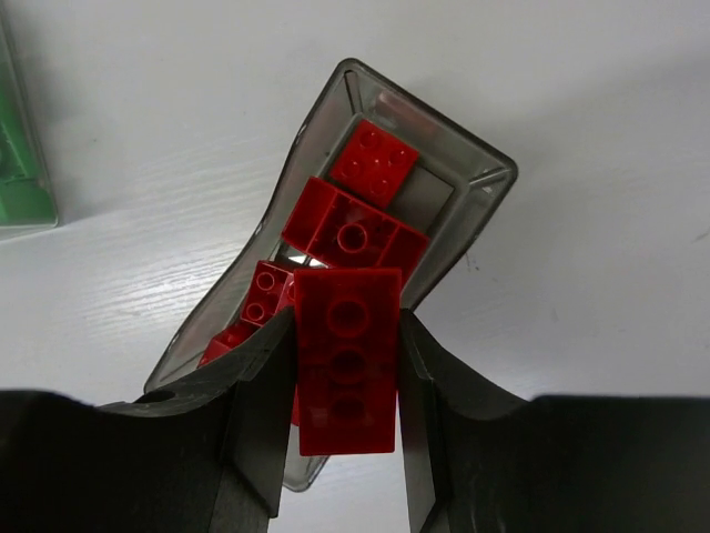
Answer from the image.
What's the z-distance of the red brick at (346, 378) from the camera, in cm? 13 cm.
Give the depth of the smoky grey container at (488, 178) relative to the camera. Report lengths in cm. 18 cm.
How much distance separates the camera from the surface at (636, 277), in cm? 23 cm.
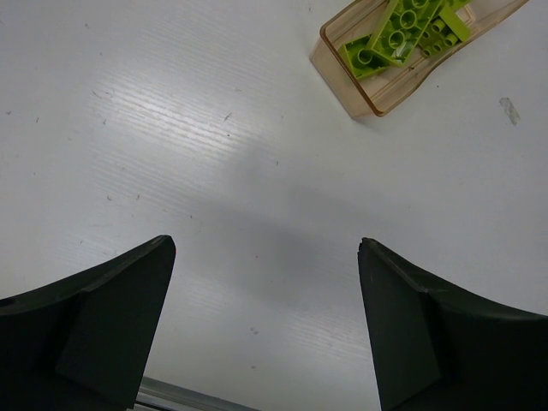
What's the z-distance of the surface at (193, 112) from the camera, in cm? 30 cm.
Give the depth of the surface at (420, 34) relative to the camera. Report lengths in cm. 26 cm.
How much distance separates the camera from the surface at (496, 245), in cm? 35 cm.
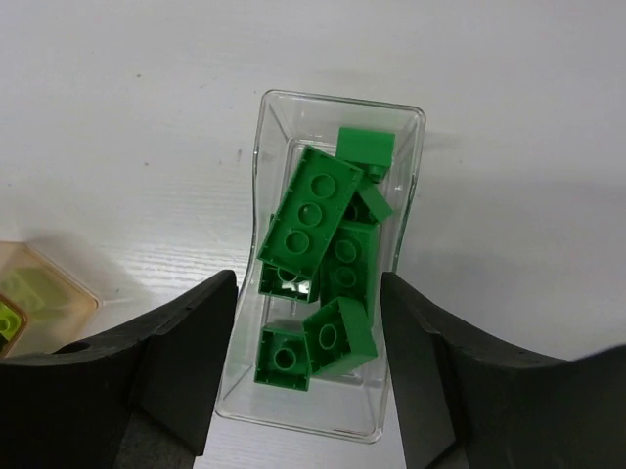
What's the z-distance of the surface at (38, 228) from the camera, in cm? 26 cm.
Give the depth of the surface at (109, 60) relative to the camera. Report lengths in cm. 26 cm.
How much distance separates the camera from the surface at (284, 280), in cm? 21 cm.
